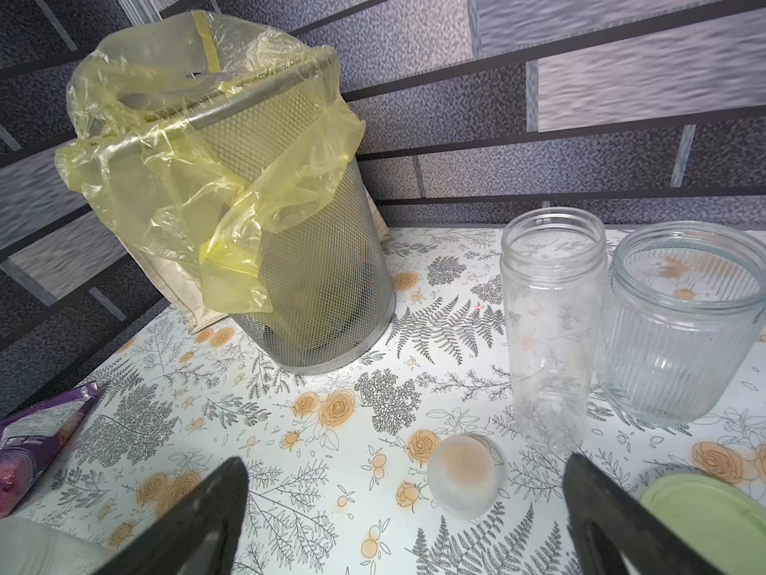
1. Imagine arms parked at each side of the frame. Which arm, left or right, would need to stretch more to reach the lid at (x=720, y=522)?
left
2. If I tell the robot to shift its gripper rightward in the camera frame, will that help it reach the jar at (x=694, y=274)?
yes
